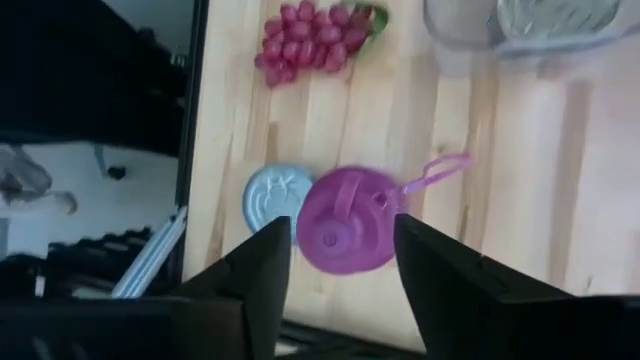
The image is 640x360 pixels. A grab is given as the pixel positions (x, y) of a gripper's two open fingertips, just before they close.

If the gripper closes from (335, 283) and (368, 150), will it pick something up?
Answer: Yes

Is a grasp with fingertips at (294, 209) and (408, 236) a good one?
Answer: Yes

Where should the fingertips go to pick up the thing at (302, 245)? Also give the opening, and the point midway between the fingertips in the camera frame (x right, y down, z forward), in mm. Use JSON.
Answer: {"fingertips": [[312, 164], [395, 279]], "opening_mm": 80, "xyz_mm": [19, 24, 186]}

